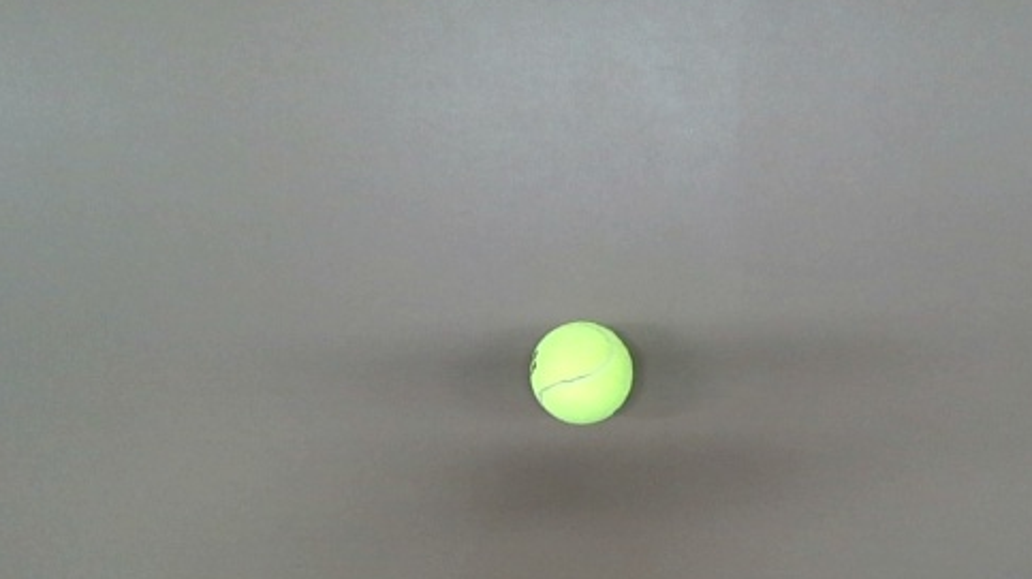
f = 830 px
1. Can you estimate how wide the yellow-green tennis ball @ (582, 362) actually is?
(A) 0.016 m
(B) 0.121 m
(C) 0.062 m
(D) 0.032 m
C
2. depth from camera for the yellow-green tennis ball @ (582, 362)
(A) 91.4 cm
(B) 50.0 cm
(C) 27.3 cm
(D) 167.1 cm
B
